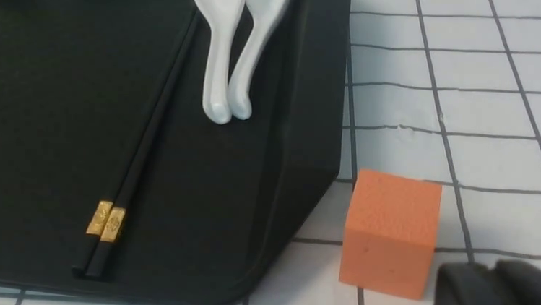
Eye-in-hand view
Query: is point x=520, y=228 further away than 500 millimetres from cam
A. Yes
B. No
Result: B
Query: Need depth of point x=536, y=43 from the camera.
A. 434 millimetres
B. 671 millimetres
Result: A
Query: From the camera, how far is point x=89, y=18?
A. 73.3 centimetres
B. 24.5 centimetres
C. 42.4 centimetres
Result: C
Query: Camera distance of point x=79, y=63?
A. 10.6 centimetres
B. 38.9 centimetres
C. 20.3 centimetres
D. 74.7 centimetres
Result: B
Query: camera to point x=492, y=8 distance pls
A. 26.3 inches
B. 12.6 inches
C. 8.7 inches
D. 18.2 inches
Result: D
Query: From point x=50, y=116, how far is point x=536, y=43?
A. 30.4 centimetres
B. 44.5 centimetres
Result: A
